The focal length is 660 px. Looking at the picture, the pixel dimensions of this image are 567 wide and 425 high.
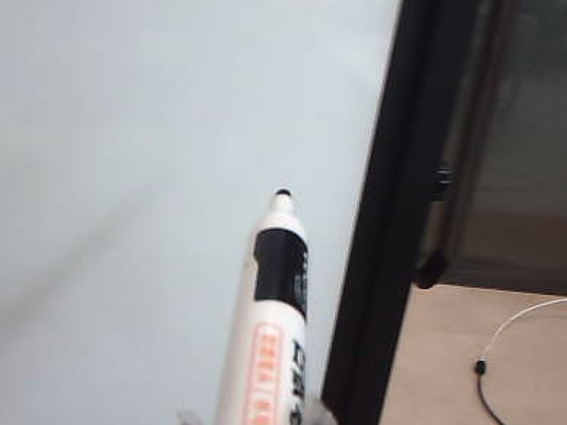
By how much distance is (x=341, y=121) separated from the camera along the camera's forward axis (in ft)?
1.148

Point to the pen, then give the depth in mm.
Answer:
(263, 373), 98 mm

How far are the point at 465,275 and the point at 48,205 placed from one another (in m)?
2.078

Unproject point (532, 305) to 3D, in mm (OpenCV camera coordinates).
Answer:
(836, 314, 2220)

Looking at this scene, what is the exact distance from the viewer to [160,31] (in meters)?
0.326

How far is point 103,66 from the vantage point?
0.331 meters

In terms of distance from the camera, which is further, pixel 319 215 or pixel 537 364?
pixel 537 364

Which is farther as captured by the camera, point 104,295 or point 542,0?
point 542,0

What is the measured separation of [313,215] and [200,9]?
12.5 cm

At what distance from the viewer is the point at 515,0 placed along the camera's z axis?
192.9 cm

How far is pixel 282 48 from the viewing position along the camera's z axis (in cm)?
33.3

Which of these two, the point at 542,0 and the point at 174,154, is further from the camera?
the point at 542,0

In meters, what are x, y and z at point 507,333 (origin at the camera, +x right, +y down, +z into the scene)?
(0.683, 0.369, 2.022)

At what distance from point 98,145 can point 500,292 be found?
2.117m

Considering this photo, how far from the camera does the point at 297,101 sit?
34.4cm

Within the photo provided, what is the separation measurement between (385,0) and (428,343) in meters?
1.697

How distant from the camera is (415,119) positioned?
0.336 metres

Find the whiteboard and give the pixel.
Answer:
[101, 123]

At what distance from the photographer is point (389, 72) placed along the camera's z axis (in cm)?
33.7
